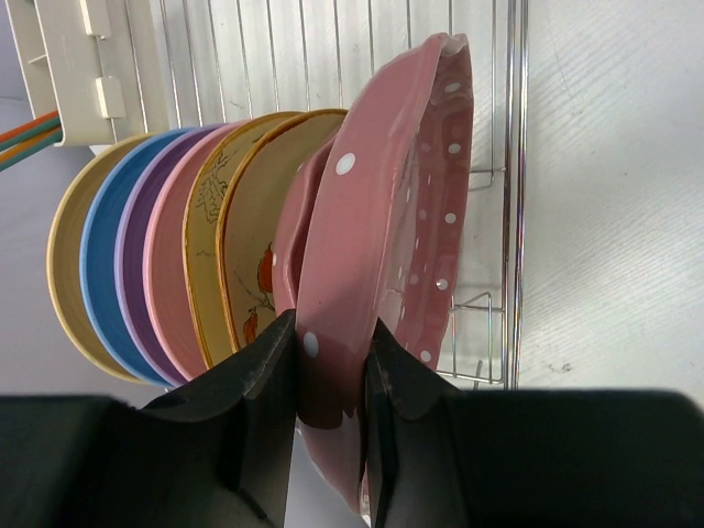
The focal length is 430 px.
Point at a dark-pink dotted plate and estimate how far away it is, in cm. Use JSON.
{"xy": [385, 231], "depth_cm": 10.6}
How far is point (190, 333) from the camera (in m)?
0.23
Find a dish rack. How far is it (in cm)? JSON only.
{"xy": [233, 59], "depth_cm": 39.8}
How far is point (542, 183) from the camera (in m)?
0.32
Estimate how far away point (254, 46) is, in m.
0.39
